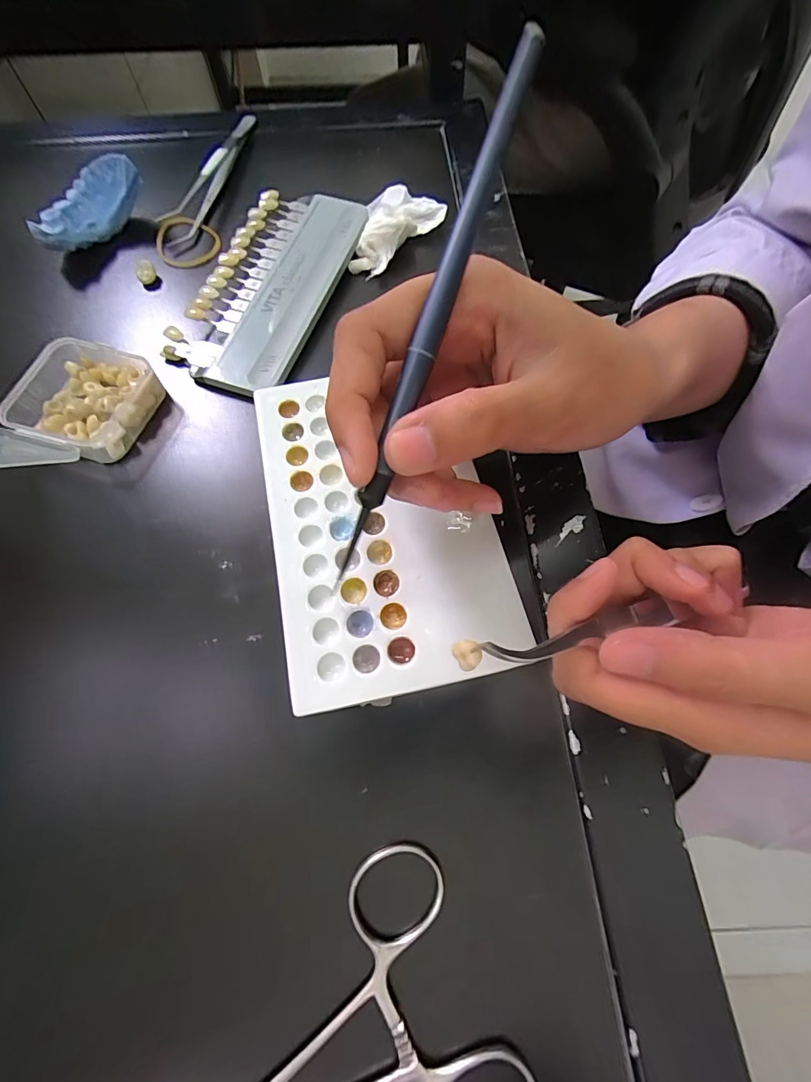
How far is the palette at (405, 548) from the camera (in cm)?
18.3
